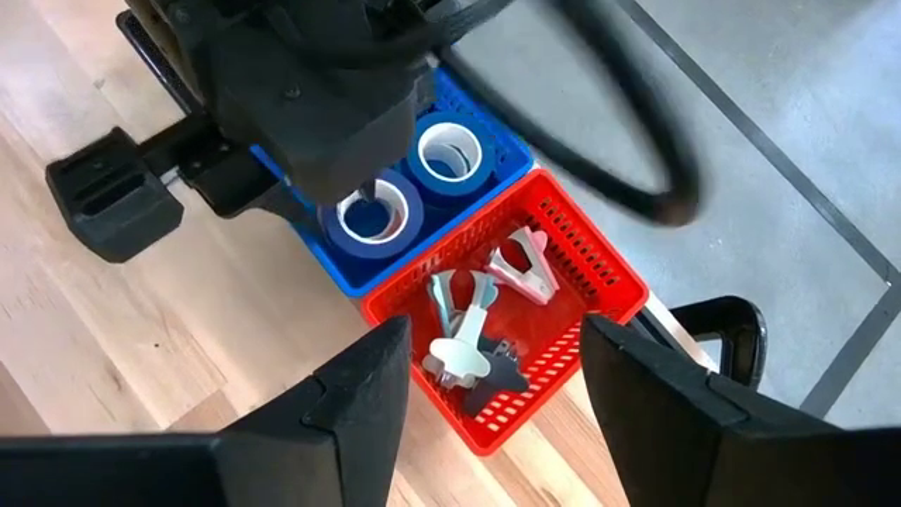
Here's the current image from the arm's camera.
Measured at the fingertips, my distance to the red basket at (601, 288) is nine inches.
Measured from the fingertips, the blue roll at (448, 161) is nine inches away.
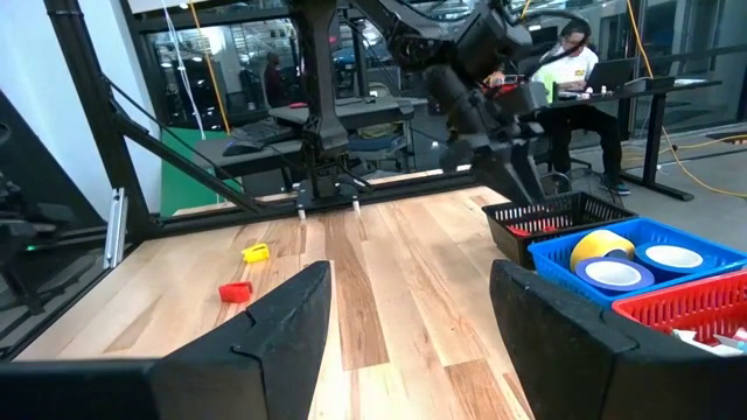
Measured at the fingertips, my distance to the blue bin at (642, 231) is sixteen inches.
Measured from the fingertips, the yellow roll at (602, 243) is fourteen inches away.
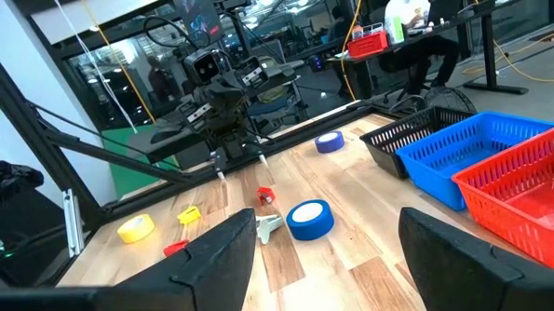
Measured at the fingertips, my distance to the red basket at (528, 189) is thirteen inches.
Measured from the fingertips, the blue roll at (309, 219) is eleven inches away.
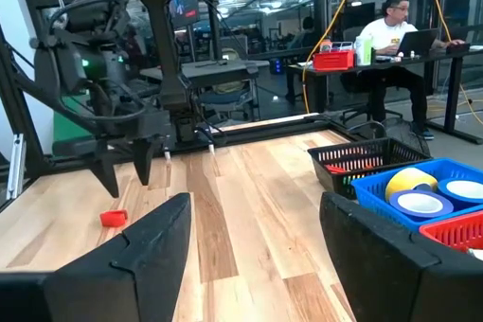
Measured at the fingertips, my distance to the blue bin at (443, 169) is sixteen inches.
Measured from the fingertips, the yellow roll at (411, 179) is fourteen inches away.
